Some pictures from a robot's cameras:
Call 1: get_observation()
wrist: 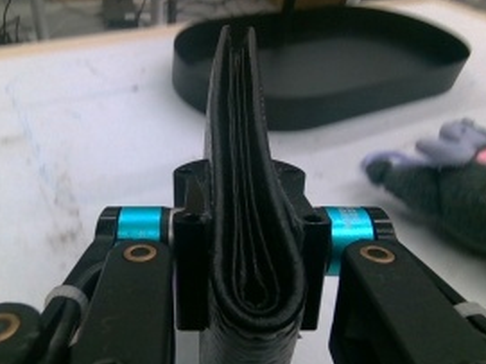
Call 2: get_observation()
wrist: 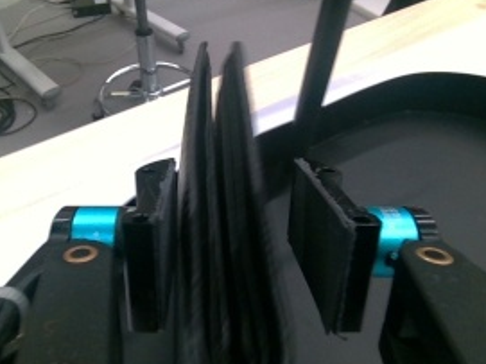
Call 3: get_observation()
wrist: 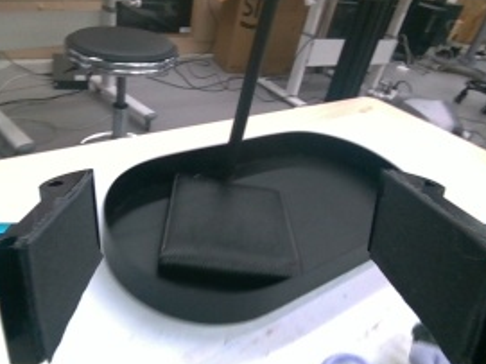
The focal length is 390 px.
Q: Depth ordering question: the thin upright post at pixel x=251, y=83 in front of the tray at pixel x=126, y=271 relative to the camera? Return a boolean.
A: False
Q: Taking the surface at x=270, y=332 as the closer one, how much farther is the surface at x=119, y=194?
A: 0.053 meters
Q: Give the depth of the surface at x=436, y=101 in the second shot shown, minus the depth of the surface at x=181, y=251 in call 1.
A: 0.182 meters
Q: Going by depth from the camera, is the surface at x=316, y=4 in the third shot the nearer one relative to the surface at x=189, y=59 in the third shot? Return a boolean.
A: True
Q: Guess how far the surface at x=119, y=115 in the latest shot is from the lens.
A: 1.194 meters
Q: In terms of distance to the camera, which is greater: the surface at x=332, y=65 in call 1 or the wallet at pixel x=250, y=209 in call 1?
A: The surface at x=332, y=65 in call 1
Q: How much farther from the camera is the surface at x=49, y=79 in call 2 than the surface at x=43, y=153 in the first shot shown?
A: 1.051 meters
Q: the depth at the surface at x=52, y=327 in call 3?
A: 0.072 meters
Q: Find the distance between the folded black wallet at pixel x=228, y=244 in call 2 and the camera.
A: 0.122 meters
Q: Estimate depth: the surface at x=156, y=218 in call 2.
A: 0.082 meters
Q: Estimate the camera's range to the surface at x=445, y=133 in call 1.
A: 0.239 meters
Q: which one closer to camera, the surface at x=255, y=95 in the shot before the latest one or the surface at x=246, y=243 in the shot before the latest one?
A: The surface at x=246, y=243 in the shot before the latest one
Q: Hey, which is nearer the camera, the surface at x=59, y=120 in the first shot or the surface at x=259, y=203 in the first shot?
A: The surface at x=259, y=203 in the first shot
